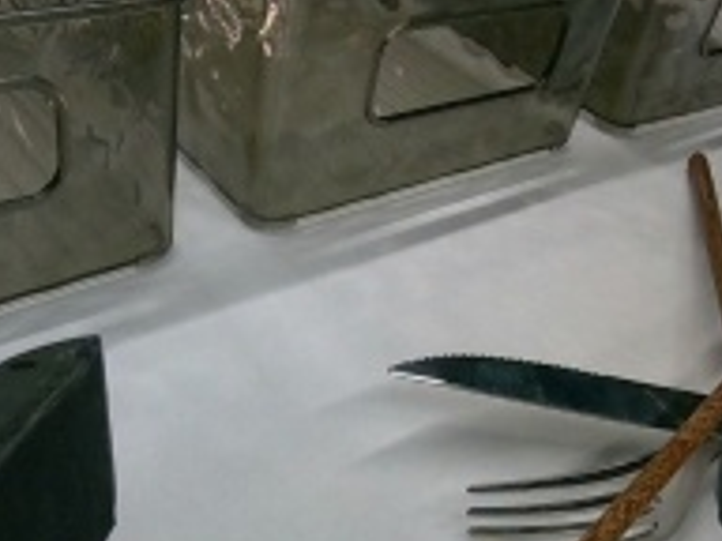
How far is the fork at (554, 512) from where the picture was taken?
18.4 centimetres
distance from camera to the surface at (238, 95)?
23.6 centimetres
Estimate the real-world distance between the chopsticks at (701, 418) and the surface at (283, 276).
11.8 centimetres
